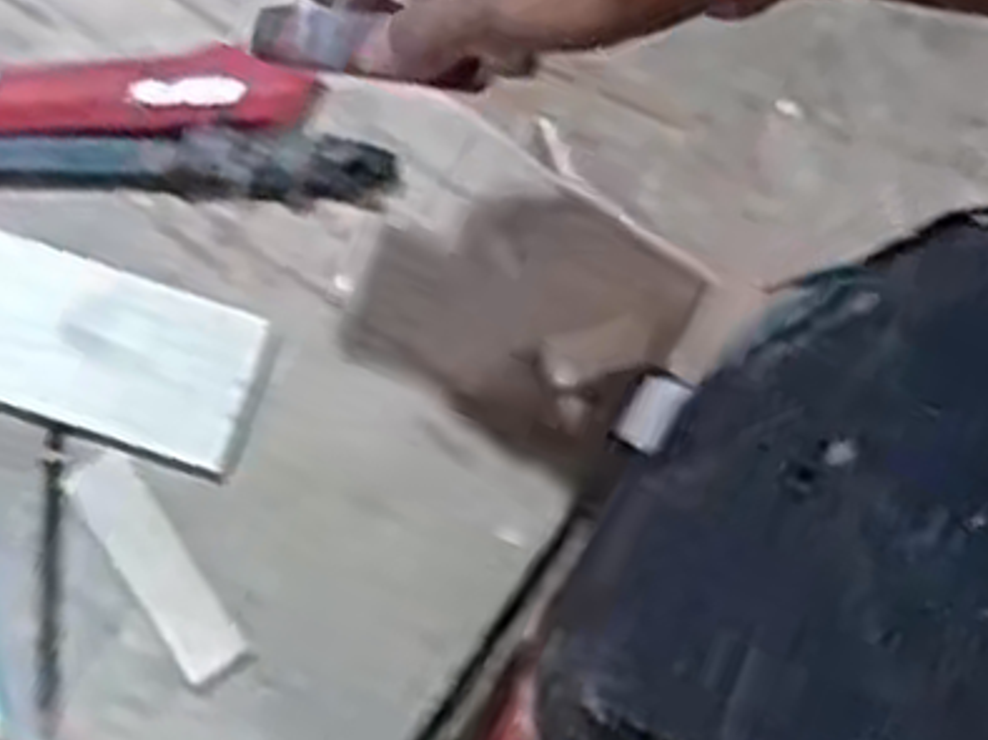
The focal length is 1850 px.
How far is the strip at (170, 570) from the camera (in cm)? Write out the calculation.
Endpoints: (86, 458), (225, 676)
Physical size ≈ 9.5 cm
Size in pixels = √((225 − 86)² + (676 − 458)²) = 259 px
Distance from the camera = focal length × physical size / size in pixels = 1850 × 9.5 / 259 = 67.9 cm
